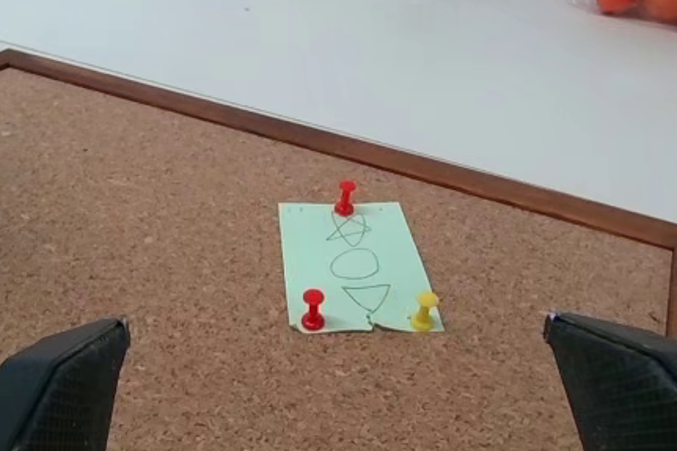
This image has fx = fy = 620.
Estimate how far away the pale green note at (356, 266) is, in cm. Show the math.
True size: about 5.0 cm
Opposite edges: (284, 268), (422, 265)
Size in the image = sqrt((422 - 284)^2 + (268 - 265)^2) = 138 px
Distance = focal length * true size / size in the image = 620 * 5.0 / 138 = 22.5 cm
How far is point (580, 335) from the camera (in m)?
0.090
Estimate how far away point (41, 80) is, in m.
0.349
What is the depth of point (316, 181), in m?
0.268
